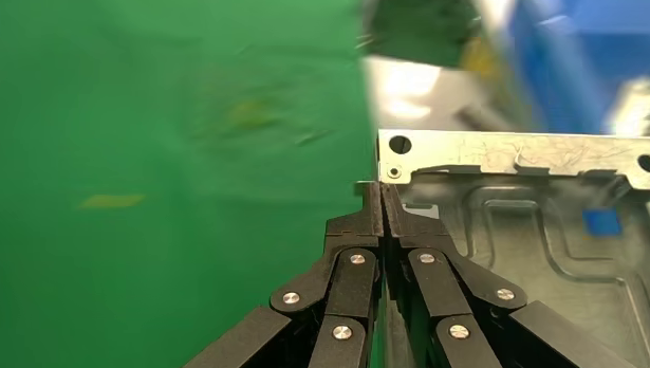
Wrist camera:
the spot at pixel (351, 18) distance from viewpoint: 70 centimeters
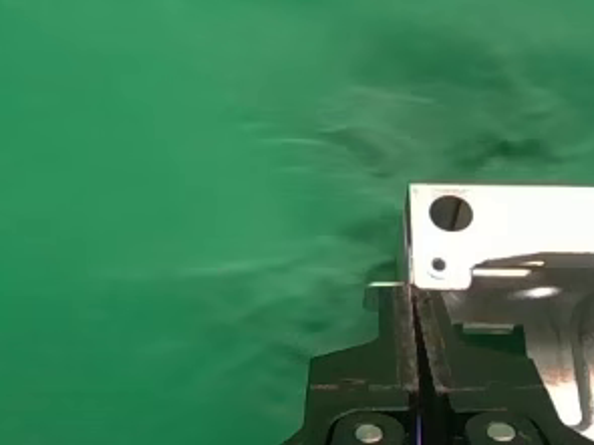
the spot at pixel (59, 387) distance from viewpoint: 16 centimeters
